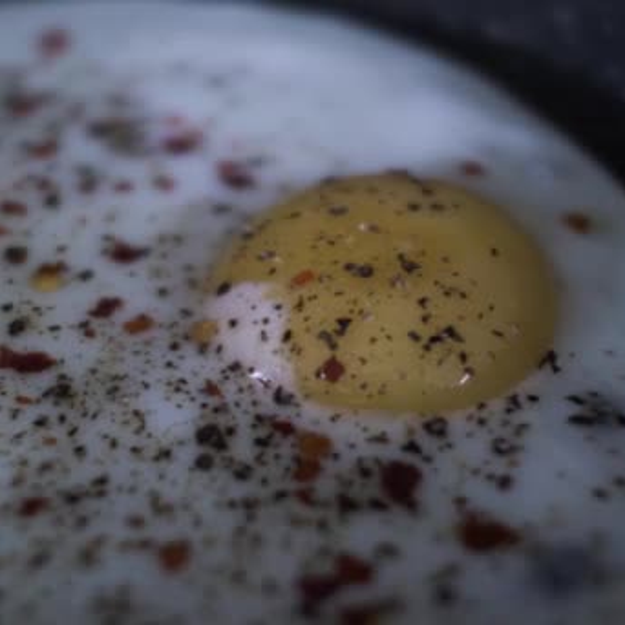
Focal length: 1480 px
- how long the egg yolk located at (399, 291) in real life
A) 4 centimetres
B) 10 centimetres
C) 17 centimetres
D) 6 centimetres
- A
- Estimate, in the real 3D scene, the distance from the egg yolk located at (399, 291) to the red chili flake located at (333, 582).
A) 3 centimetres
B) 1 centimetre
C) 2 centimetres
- A
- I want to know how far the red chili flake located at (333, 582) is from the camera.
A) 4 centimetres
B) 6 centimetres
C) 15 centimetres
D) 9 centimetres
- C
